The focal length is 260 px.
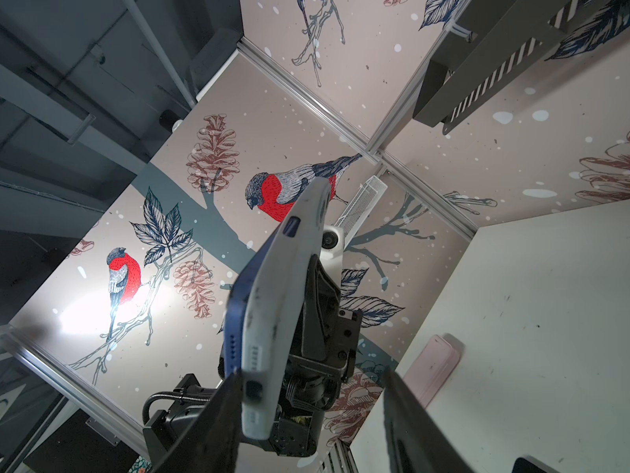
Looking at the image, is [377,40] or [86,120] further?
[86,120]

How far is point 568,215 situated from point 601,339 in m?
0.284

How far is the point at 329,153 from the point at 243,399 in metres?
0.834

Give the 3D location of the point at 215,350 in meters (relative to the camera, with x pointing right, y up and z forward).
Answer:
(-0.293, -0.314, 0.787)

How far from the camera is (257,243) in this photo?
82.7 centimetres

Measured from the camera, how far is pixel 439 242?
0.882m

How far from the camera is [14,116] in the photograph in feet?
7.058

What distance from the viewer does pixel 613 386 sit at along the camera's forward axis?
33.8 cm

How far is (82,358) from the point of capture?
2.429 feet

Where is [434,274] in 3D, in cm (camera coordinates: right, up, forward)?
(39.1, -11.6, 87.1)

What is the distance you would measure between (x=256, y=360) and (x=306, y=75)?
86.2 cm

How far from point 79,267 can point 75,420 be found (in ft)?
1.388

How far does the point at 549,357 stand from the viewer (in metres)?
0.423

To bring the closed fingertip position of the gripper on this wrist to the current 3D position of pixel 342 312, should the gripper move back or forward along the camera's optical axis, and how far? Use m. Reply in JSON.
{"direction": "forward", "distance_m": 0.171}

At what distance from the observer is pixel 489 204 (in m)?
0.742

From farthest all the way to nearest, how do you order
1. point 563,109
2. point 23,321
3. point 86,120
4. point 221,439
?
1. point 86,120
2. point 23,321
3. point 563,109
4. point 221,439

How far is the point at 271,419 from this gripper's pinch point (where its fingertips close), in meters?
0.030

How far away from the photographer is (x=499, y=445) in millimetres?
409

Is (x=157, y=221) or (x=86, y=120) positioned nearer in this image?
(x=157, y=221)

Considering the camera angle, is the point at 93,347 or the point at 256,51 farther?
the point at 256,51

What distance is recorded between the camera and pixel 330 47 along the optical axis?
658mm

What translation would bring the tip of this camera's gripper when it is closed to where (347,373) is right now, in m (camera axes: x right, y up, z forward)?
(0.027, -0.057, 0.128)

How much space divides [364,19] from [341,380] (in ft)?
2.064

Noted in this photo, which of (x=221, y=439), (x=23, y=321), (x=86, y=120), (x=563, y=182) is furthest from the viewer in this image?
(x=86, y=120)

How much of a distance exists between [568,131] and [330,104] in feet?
1.898

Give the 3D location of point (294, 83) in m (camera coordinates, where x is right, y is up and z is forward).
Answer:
(-0.065, 0.457, 0.844)

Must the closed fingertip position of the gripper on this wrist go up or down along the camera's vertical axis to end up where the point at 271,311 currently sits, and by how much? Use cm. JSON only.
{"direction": "up", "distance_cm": 2.7}
